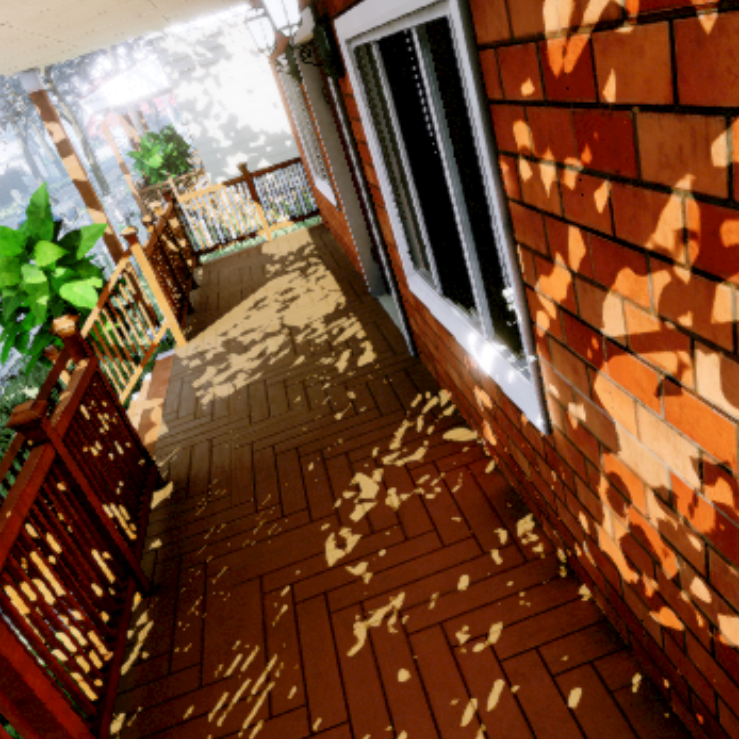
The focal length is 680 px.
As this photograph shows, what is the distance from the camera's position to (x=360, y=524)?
3.33 metres

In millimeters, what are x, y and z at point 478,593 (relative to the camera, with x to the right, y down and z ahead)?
(446, 923, 2668)

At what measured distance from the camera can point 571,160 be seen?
1.49 m

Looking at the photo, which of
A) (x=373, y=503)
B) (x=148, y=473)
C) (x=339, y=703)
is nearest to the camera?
(x=339, y=703)

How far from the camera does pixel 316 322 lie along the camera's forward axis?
20.8ft

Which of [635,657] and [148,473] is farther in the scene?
[148,473]

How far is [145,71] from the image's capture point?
16622 millimetres

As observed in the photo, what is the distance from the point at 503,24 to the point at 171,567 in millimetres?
2933

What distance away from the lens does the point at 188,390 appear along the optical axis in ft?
18.9

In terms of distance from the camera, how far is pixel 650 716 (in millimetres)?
1965

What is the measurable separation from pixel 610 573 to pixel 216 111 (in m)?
16.9

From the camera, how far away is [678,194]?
1132mm

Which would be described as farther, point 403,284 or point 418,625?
point 403,284

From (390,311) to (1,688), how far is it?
4.43m

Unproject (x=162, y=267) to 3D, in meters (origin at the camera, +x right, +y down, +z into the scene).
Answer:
(-2.11, -0.99, 7.33)

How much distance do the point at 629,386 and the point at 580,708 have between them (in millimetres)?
1180

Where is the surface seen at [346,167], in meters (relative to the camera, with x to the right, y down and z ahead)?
(-0.18, -1.67, 6.04)

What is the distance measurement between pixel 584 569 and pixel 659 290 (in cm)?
149

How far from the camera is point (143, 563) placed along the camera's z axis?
142 inches

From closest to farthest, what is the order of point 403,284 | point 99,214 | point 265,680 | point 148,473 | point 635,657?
point 635,657 → point 265,680 → point 148,473 → point 403,284 → point 99,214

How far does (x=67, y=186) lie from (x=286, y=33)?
6296 cm

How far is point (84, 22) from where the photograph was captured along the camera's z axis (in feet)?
21.6

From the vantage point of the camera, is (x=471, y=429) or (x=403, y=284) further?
(x=403, y=284)
